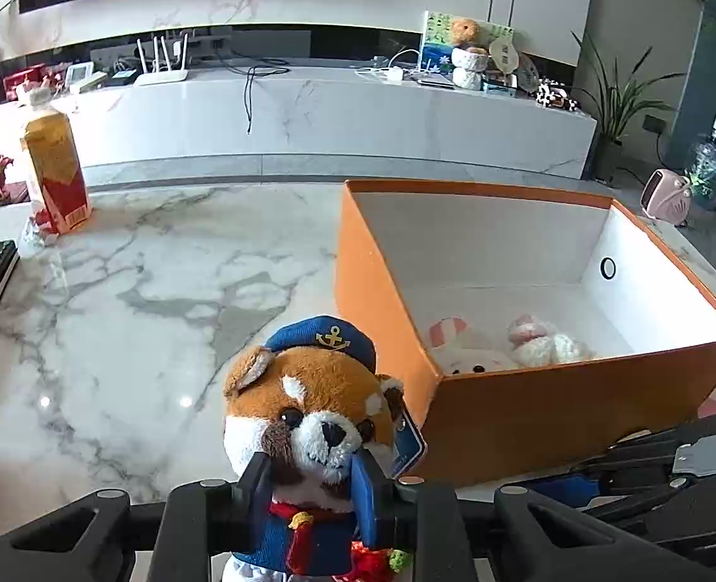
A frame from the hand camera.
camera range to the surface at (243, 224)	534 mm.
camera range to the orange box at pixel (553, 414)	260 mm.
camera range to the surface at (192, 30)	1618 mm.
camera range to the surface at (429, 77)	1799 mm.
camera range to the surface at (415, 166)	1803 mm.
camera range to the surface at (57, 216)	475 mm.
the surface at (225, 314) depth estimate	408 mm.
the surface at (57, 216)–the surface at (429, 77) distance	1675 mm.
